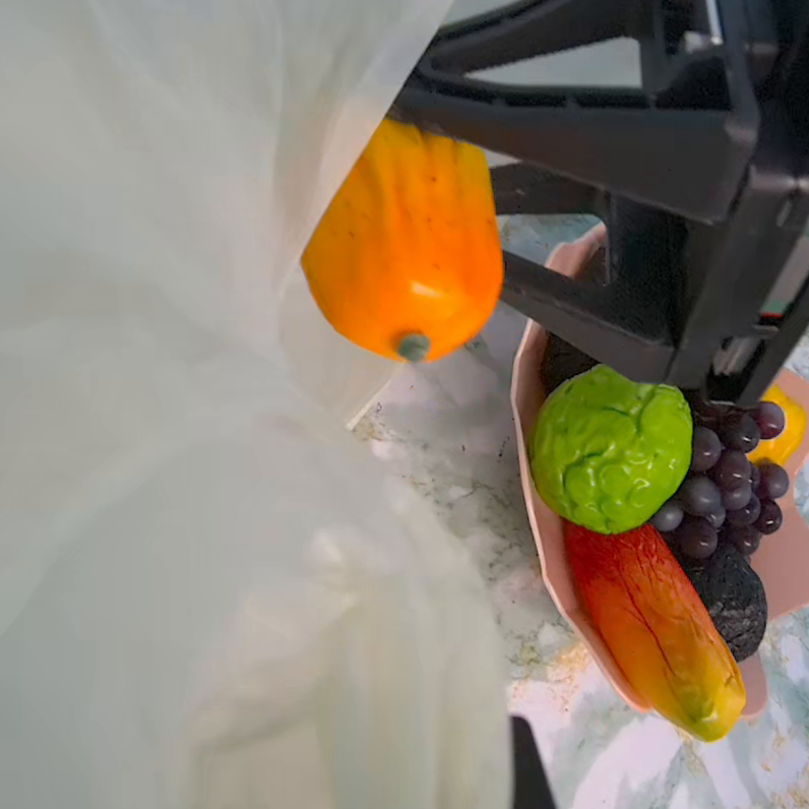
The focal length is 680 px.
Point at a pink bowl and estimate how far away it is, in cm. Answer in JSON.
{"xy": [789, 563], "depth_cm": 40.5}
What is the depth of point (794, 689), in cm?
48.2
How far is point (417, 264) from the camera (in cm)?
14.0
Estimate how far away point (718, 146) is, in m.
0.119
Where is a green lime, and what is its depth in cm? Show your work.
Position in the image: (613, 427)
Edge pixels: (535, 428), (684, 475)
Apparent size = √((684 − 535)² + (475 − 428)²) = 156 px
Real size ≈ 6.3 cm
Distance = focal length × real size ÷ apparent size = 680 × 6.3 ÷ 156 = 27.5 cm
